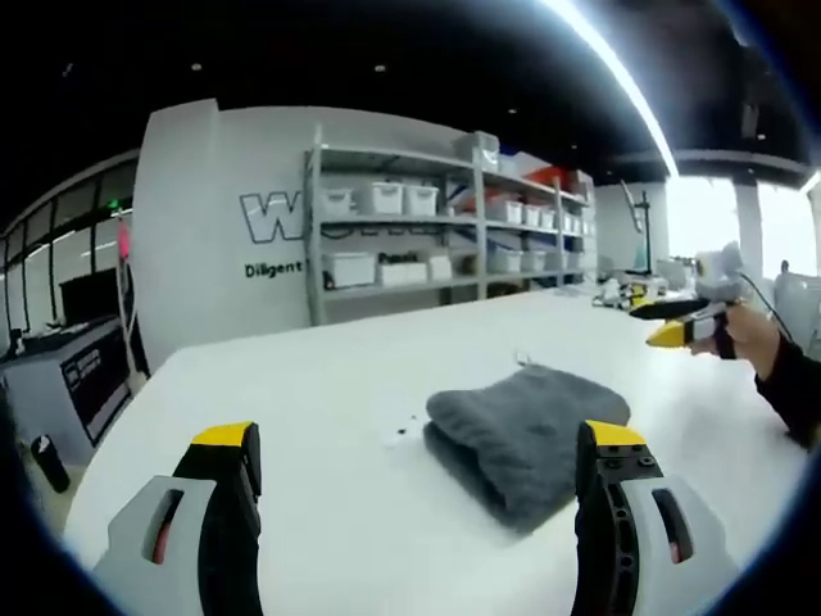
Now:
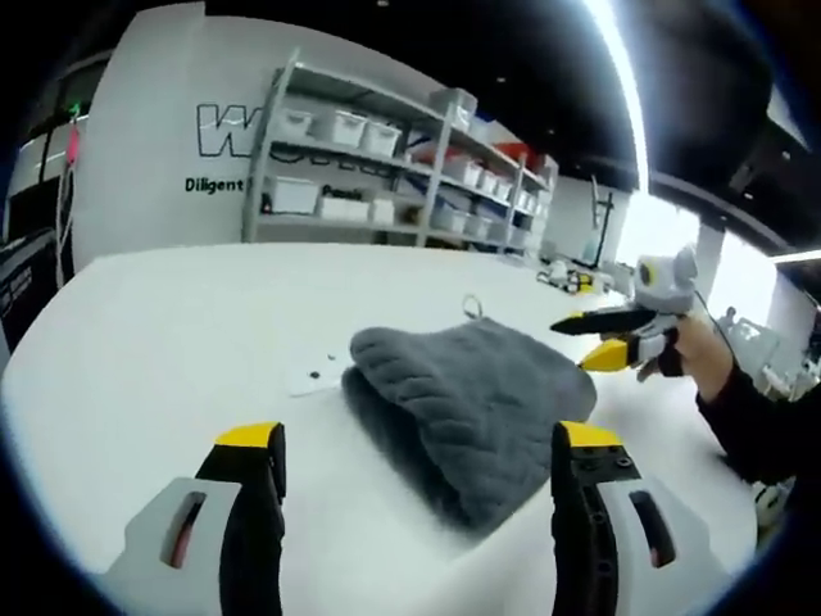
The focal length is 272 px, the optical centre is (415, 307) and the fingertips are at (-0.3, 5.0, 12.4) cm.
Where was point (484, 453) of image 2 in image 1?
[523, 469]
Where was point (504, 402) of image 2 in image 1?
[544, 431]
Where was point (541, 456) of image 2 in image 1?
[573, 468]
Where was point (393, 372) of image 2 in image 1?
[457, 421]
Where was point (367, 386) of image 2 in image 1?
[442, 433]
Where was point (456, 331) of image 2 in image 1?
[507, 381]
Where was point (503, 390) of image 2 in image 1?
[544, 422]
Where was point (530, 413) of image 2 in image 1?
[564, 437]
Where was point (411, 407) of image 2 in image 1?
[472, 443]
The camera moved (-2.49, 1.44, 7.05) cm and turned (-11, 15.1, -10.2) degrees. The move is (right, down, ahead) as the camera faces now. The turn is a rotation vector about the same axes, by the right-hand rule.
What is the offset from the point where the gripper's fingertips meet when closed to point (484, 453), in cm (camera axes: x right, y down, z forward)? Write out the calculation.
Match in image 1: (523, 469)
Lens distortion: too large to triangulate
Depth by eye: about 12.7 cm
Right of the camera: about 3.7 cm
Down from the camera: about 7.8 cm
Offset = (right, down, depth) - fingertips = (3.7, 7.8, 12.7) - (-0.3, 5.0, 12.4) = (4.0, 2.8, 0.3) cm
Between the fingers? no
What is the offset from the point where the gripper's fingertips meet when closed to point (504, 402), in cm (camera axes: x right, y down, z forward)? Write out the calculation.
Match in image 1: (544, 431)
Lens distortion: too large to triangulate
Depth by eye: about 17.0 cm
Right of the camera: about 6.1 cm
Down from the camera: about 6.4 cm
Offset = (right, down, depth) - fingertips = (6.1, 6.4, 17.0) - (-0.3, 5.0, 12.4) = (6.4, 1.4, 4.6) cm
Between the fingers? no
